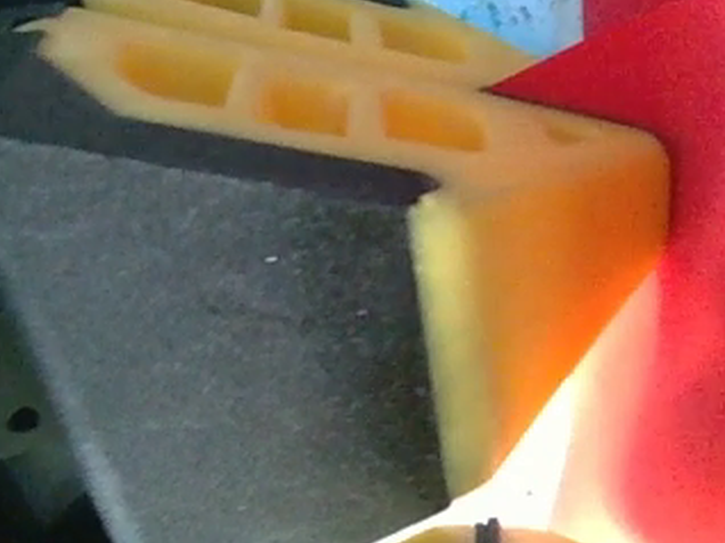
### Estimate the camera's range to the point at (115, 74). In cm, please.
7.5

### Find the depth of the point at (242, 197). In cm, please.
6.8

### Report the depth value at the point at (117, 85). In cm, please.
7.4

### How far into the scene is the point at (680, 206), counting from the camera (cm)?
9.5

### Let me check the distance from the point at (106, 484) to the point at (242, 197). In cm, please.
3.2

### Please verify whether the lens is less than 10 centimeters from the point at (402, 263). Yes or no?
Yes.

